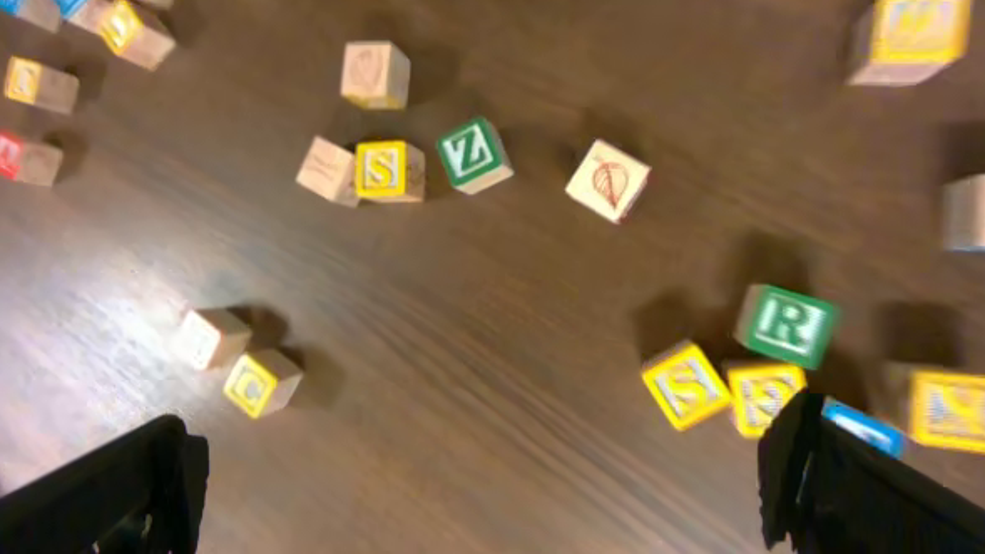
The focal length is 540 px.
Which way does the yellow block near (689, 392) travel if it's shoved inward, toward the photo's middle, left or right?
left

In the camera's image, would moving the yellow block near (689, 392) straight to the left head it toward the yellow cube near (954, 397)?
no

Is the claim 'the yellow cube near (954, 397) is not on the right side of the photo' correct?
no

